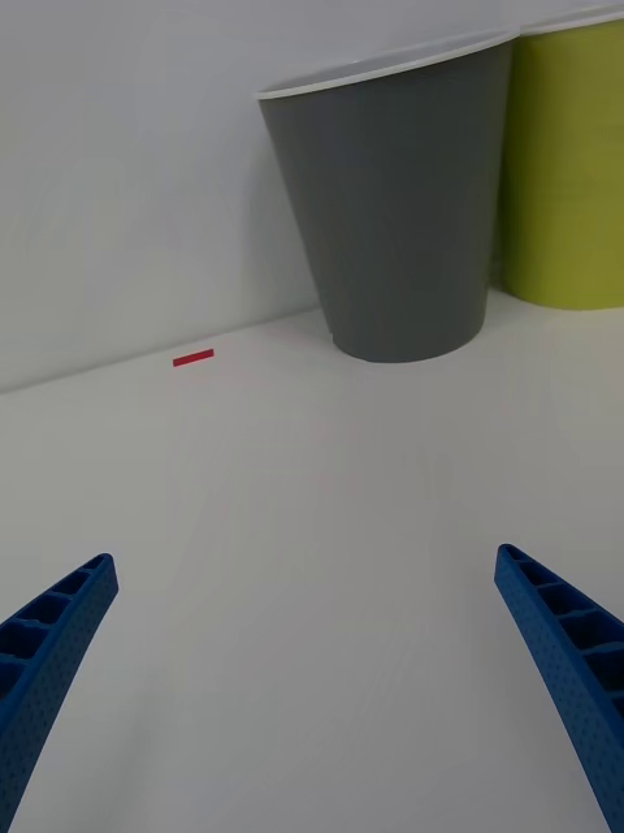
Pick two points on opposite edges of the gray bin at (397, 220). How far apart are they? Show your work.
Physical span: about 28.2 cm
Opposite edges: (383, 54), (465, 344)
Span in pixels = sqrt((465 - 383)^2 + (344 - 54)^2) = 301 px
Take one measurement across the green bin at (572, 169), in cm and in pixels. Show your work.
Physical span: about 22.9 cm
Opposite edges: (558, 24), (558, 307)
Span in pixels = 307 - 24 = 283 px
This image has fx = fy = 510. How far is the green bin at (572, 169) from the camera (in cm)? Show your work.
Distance from the camera = focal length * physical span / span in pixels = 510 * 22.9 / 283 = 41.3 cm
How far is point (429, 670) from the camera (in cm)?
24.2
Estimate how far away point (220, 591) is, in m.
0.301
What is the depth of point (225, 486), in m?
0.376
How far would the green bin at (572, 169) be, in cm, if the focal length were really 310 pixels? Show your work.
Distance from the camera = focal length * physical span / span in pixels = 310 * 22.9 / 283 = 25.1 cm
